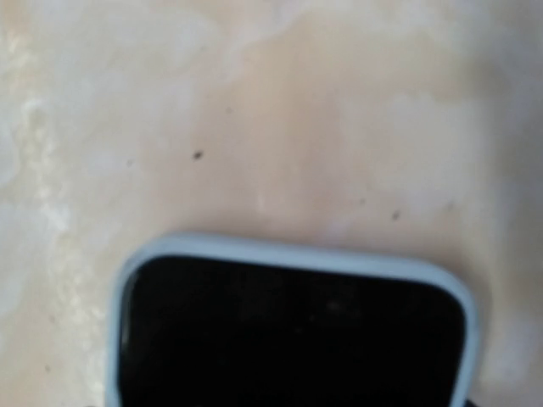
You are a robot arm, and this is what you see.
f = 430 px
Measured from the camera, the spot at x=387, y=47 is 85 mm away.
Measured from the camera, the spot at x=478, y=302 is 90 mm away.
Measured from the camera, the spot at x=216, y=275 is 85 mm away.
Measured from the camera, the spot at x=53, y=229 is 91 mm away.
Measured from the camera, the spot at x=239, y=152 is 88 mm away.
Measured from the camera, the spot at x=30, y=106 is 88 mm away.
